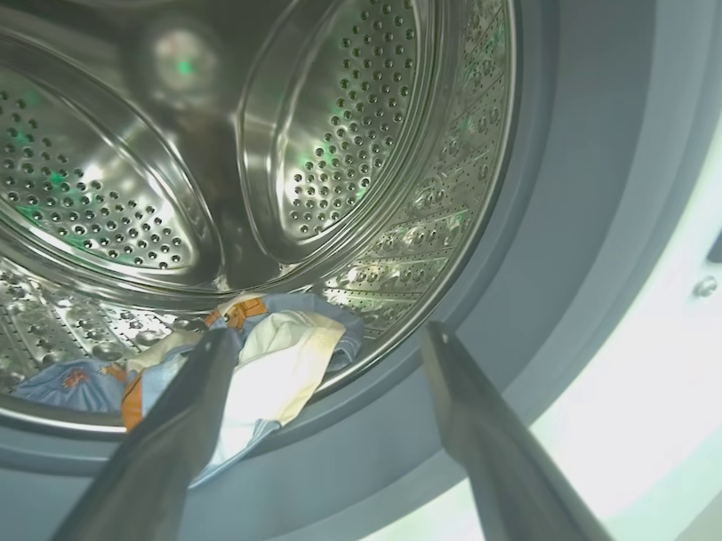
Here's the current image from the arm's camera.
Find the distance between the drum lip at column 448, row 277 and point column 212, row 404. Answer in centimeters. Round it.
16 cm

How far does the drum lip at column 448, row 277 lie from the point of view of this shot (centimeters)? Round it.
23 cm

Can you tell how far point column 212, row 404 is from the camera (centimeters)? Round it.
9 cm

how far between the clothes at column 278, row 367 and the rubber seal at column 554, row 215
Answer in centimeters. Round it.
17 cm

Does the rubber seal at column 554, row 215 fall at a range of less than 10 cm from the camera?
No

